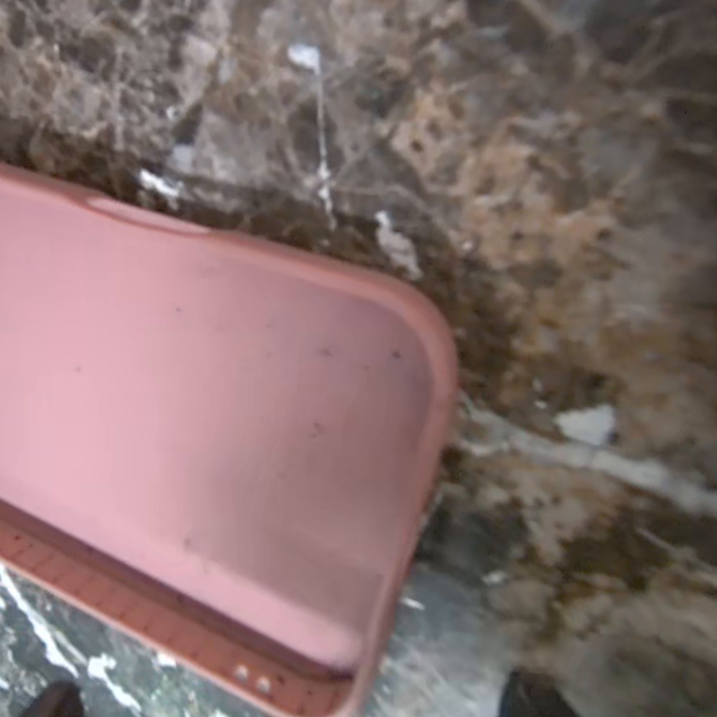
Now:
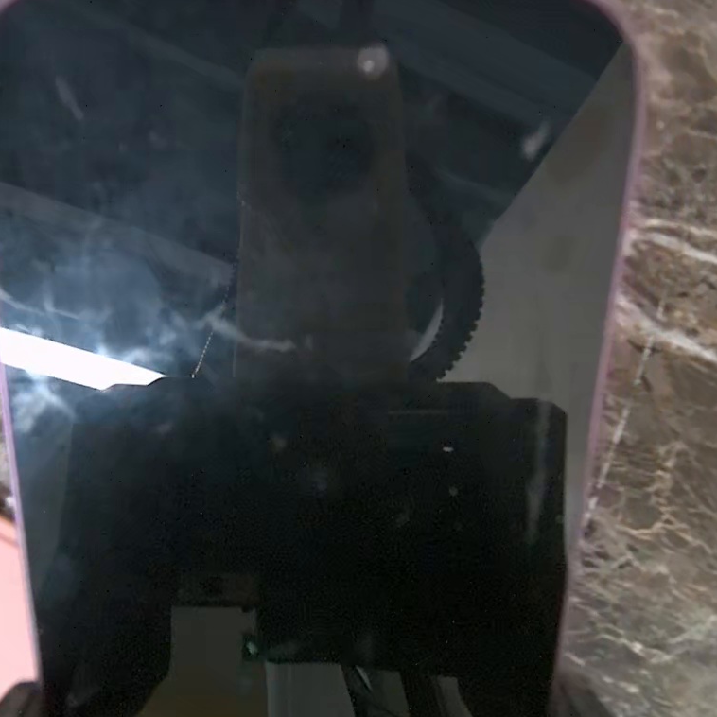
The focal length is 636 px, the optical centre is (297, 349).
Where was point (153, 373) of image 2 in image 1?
out of view
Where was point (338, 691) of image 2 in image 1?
out of view
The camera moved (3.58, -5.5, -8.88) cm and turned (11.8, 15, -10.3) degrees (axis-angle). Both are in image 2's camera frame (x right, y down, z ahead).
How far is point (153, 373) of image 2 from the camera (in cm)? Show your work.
Same point in image 1: out of view, so can't triangulate
Depth by eye ≈ 7.2 cm
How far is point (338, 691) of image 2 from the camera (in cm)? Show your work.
Same point in image 1: out of view, so can't triangulate
Depth by eye ≈ 8.0 cm
